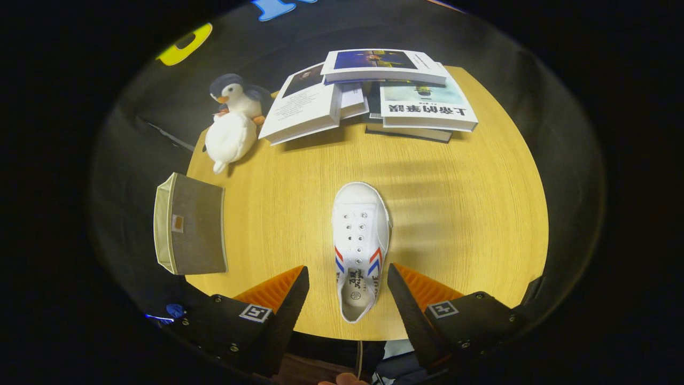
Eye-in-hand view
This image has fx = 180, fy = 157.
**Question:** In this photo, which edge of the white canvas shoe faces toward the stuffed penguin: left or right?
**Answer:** left

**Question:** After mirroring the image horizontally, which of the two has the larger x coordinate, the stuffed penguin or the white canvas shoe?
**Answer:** the stuffed penguin

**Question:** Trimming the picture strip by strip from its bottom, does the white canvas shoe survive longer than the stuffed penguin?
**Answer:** no

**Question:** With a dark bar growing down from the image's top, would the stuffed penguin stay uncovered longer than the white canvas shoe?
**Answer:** no

